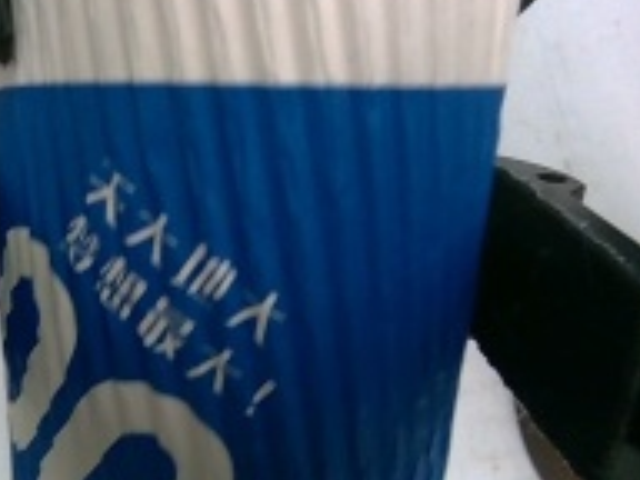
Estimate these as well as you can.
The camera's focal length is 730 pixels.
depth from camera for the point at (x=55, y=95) 6.4 cm
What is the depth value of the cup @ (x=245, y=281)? 6.5 cm
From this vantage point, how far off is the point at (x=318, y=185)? 6.4 cm
